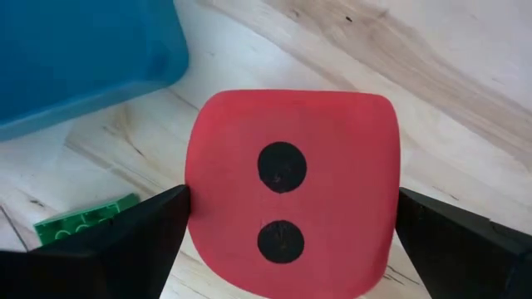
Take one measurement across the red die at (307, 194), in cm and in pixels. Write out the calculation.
Real size ~ 7.6 cm
Opposite edges: (191, 194), (397, 194)
Size in pixels = 397 - 191 = 206 px
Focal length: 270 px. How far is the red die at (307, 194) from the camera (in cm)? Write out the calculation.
Depth = focal length * real size / size in pixels = 270 * 7.6 / 206 = 10.0 cm
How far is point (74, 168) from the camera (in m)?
0.20
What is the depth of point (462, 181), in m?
0.17
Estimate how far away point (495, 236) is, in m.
0.07
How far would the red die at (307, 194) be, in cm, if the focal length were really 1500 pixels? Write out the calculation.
Depth = focal length * real size / size in pixels = 1500 * 7.6 / 206 = 55.3 cm
